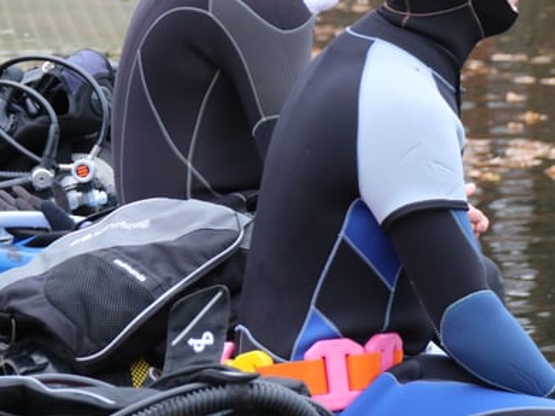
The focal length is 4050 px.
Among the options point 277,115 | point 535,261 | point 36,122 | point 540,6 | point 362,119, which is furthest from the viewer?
point 540,6

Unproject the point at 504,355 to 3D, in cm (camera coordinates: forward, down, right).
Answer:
(727, 26, 41)

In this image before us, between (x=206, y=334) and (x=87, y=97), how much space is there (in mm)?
3706

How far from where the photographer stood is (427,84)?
732 cm

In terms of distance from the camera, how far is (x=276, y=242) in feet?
24.7

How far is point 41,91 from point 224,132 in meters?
2.27

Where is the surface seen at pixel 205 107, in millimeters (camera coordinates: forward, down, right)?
(9327, -232, -167)

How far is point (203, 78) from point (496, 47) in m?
11.1

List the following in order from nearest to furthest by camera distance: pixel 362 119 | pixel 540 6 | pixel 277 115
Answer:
pixel 362 119 → pixel 277 115 → pixel 540 6

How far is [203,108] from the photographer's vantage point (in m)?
9.33

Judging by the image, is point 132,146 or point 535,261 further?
point 535,261

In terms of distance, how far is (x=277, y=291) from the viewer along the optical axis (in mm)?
7528

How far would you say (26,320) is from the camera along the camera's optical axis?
771 centimetres

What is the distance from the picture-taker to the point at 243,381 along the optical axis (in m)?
6.35

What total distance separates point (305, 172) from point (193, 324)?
517 mm

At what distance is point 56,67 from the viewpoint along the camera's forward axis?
11592 millimetres

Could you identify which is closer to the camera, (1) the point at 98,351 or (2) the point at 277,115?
(1) the point at 98,351

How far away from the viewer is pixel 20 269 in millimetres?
7998

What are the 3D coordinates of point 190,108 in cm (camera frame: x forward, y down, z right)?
(931, -23, -20)

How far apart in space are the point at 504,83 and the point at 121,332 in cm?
1115

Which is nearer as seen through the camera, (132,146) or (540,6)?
(132,146)

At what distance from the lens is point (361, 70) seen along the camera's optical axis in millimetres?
7416

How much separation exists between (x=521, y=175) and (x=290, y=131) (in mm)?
8179
